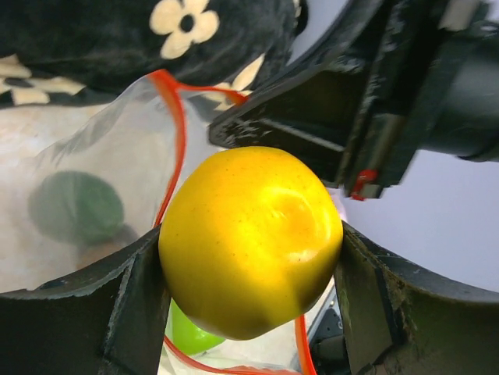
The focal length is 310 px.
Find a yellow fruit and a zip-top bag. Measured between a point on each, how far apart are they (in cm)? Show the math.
Yellow fruit: at (249, 235), depth ~ 9.5 cm
Zip-top bag: at (102, 167), depth ~ 41.0 cm
Gap across the image ~ 20.8 cm
Depth gap = 41.0 - 9.5 = 31.5 cm
Total distance = sqrt(gap across the image**2 + depth gap**2) = sqrt(20.8**2 + 31.5**2) = 37.7 cm
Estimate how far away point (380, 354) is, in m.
0.087
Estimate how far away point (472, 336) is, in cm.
5.3
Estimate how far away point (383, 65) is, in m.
0.119
